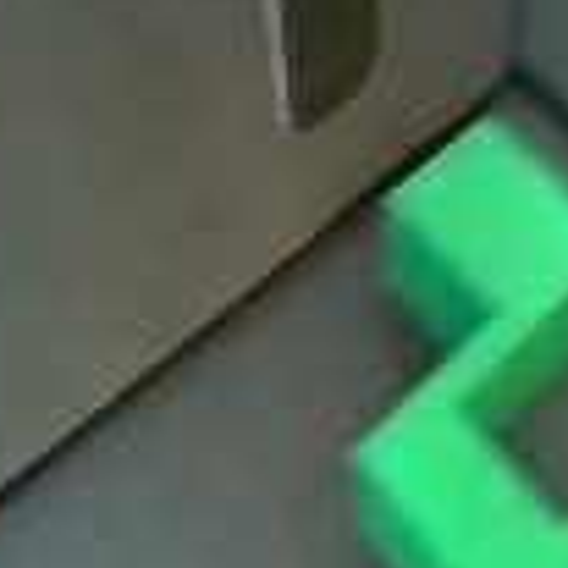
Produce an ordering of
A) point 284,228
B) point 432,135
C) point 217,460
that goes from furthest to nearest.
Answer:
point 432,135 → point 284,228 → point 217,460

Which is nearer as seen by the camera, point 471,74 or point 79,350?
point 79,350

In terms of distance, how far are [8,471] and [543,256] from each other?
0.17 metres

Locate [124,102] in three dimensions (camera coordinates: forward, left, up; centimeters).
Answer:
(27.7, 4.7, 4.0)

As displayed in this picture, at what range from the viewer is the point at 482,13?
13.07 inches

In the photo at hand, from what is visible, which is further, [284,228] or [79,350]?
[284,228]

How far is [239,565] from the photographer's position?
248 millimetres

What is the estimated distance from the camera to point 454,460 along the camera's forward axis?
223 mm

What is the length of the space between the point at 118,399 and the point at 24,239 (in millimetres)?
46

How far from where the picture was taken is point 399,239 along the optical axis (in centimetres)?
27.9

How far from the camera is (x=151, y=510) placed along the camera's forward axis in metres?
0.26

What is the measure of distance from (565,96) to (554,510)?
5.34 inches

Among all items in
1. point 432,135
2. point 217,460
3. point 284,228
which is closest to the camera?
point 217,460

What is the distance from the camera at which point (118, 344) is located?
0.904ft

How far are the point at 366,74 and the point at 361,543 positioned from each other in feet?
0.36

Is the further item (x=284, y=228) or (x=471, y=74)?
(x=471, y=74)

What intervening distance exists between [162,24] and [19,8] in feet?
0.13

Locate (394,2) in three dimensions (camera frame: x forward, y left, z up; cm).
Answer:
(31.6, -4.0, 7.5)

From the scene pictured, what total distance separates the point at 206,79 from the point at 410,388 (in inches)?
3.85

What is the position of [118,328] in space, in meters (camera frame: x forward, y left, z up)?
(0.276, 0.049, -0.011)

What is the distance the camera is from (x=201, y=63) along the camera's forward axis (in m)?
0.29

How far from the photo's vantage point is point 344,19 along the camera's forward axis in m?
0.17

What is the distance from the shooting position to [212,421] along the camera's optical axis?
27.5 centimetres
